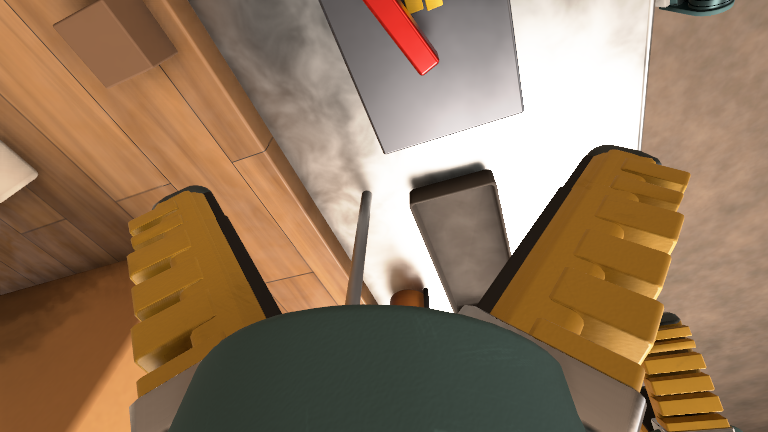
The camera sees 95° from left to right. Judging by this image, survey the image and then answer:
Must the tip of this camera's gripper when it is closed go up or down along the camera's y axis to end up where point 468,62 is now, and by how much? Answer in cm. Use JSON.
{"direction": "up", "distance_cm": 16.4}

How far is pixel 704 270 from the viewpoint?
182.2cm

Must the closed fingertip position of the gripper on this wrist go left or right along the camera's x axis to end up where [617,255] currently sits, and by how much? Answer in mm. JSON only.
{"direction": "right", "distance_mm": 42}

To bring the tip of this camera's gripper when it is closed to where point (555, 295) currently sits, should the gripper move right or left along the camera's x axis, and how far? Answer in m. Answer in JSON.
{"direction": "right", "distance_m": 0.028}

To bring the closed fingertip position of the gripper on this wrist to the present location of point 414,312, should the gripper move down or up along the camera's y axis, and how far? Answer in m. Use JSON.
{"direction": "down", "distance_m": 0.016}

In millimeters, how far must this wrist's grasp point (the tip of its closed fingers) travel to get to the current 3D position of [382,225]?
447

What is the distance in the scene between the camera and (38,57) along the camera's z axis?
37.8 centimetres

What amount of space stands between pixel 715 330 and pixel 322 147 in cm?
279.1

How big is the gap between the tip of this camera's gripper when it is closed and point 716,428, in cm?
27.6

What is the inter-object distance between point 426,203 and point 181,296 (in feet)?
1.52

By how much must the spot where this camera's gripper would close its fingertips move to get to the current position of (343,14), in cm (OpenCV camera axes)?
(-4.4, -20.2, 24.5)

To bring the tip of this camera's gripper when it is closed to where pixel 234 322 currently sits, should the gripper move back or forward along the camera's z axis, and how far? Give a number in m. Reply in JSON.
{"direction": "back", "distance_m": 0.049}

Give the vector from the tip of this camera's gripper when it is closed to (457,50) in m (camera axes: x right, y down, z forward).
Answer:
(0.076, -0.174, 0.262)

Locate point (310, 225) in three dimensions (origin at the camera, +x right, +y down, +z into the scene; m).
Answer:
(-0.107, 0.014, 0.518)

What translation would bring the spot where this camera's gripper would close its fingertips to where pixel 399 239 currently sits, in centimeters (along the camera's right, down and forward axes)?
(2.3, 4.2, 46.5)

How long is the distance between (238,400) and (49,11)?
0.49m

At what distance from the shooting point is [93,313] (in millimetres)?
488

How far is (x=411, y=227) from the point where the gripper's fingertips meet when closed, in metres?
0.45

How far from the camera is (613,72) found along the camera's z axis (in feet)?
1.31

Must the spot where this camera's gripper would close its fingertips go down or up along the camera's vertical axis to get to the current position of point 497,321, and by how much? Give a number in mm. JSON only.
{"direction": "down", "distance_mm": 21}
